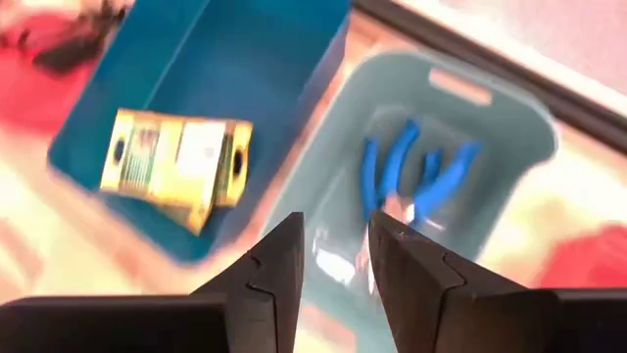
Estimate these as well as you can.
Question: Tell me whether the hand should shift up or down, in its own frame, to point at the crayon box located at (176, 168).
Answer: down

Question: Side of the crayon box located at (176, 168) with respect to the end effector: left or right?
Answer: left

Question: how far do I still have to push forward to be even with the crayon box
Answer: 0.183 m

